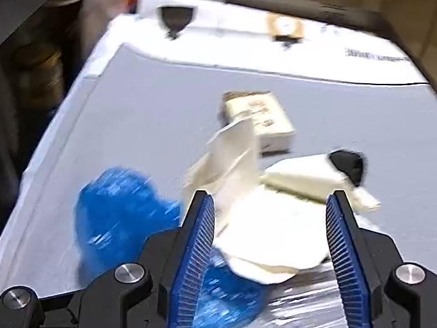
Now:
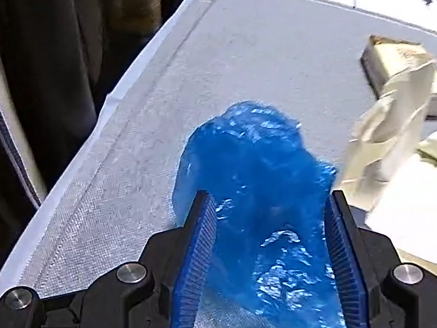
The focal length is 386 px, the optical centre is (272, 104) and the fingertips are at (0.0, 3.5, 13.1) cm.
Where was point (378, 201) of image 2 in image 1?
[229, 225]
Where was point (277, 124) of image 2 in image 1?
[134, 180]
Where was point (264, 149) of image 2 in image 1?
[125, 200]
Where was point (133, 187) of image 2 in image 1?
[50, 238]
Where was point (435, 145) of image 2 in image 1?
[273, 176]
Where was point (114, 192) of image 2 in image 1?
[38, 243]
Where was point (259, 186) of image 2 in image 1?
[129, 227]
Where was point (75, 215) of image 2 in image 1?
[14, 263]
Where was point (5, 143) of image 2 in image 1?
out of view
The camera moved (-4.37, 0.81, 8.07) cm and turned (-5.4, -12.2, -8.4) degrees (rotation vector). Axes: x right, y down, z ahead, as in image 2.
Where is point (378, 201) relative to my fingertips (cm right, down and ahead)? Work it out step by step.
Match in image 1: (229, 225)
Lens distortion: too large to triangulate
Depth by eye ~ 20.8 cm
Right of the camera ~ 6.0 cm
Down from the camera ~ 5.5 cm
From the fingertips = (right, down, depth) - fingertips = (6.0, 5.5, 20.8) - (0.0, 3.5, 13.1) = (6.0, 2.0, 7.7) cm
Between the fingers? no
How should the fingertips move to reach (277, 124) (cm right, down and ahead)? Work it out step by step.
Match in image 1: (134, 180)
Lens distortion: too large to triangulate
Depth by eye ~ 16.7 cm
Right of the camera = (x - centre x) * depth / focal length = (277 - 272) * 16.7 / 386 = 0.2 cm
Down from the camera = (y - centre y) * depth / focal length = (124 - 104) * 16.7 / 386 = 0.9 cm
From the fingertips = (right, down, depth) - fingertips = (0.2, 0.9, 16.7) - (0.0, 3.5, 13.1) = (0.2, -2.6, 3.6) cm
Between the fingers? no
